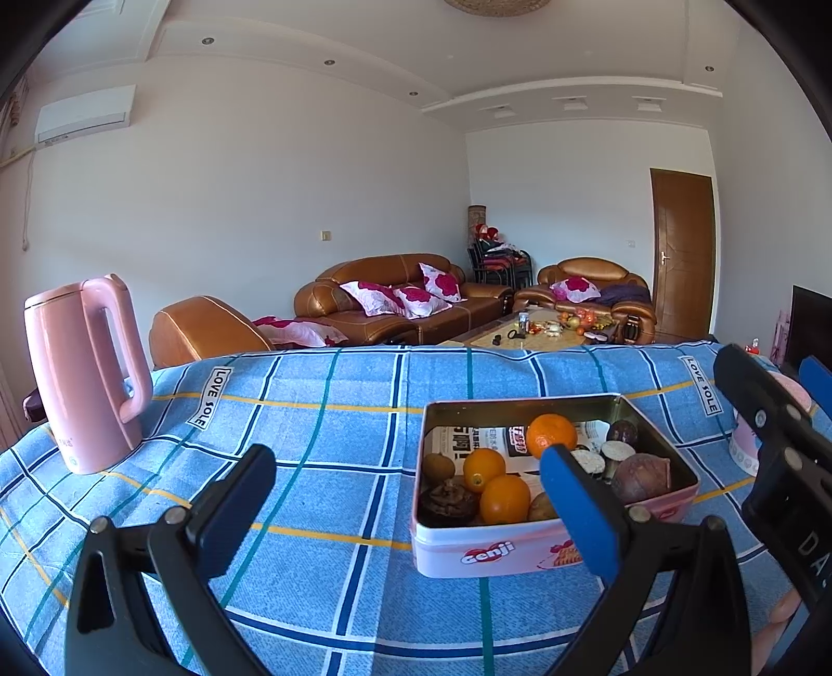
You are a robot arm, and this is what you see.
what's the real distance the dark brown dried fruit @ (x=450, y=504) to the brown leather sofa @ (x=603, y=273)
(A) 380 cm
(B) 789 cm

A

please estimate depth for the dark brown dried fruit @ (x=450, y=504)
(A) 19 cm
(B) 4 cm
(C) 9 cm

A

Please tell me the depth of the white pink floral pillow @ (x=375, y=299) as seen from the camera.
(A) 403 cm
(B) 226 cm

B

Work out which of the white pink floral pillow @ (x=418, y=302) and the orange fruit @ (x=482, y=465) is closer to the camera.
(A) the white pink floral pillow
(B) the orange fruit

B

